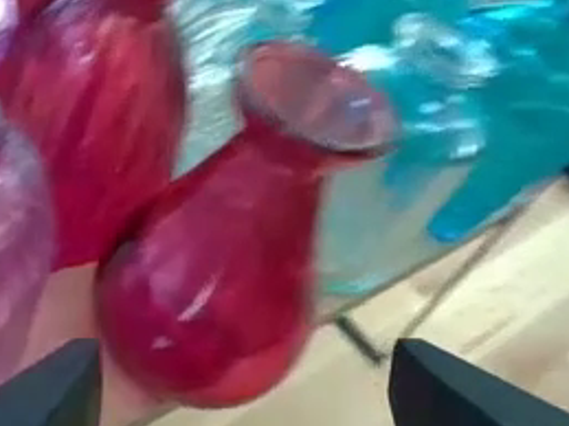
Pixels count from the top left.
Prompt: For this image, determine the depth of the spot at 137,143. Answer in a sentence.
Response: The distance from the camera to the spot at 137,143 comes out to 0.207 metres.

Prompt: Say the depth of the spot at 501,25. Answer in a sentence.
Response: In camera coordinates, the spot at 501,25 has a depth of 0.294 metres.

Prompt: Check which of the spot at 447,104 and the spot at 319,106 is farther from the camera. Answer in a sentence.
Response: Between the spot at 447,104 and the spot at 319,106, the one lying at greater depth is the spot at 447,104.

Prompt: Camera distance of the spot at 179,240? Answer in a sentence.
Response: The camera sees the spot at 179,240 at a depth of 0.190 metres.

Prompt: Judging from the image, how far is the spot at 172,49 from the spot at 137,143? Answer in a sentence.
Response: The direct distance between the spot at 172,49 and the spot at 137,143 works out to 0.029 metres.

Prompt: What's the z-distance of the spot at 172,49 from the camera? Answer in a sentence.
Response: In this image, the depth of the spot at 172,49 is roughly 0.206 metres.

Prompt: How far is the spot at 179,240 away from the spot at 319,106? Answer in a sentence.
Response: From the spot at 179,240 to the spot at 319,106 it is 0.051 metres.

Prompt: camera to the spot at 71,121 distance pls
Answer in a sentence.
Response: The distance from the camera to the spot at 71,121 comes out to 0.201 metres.

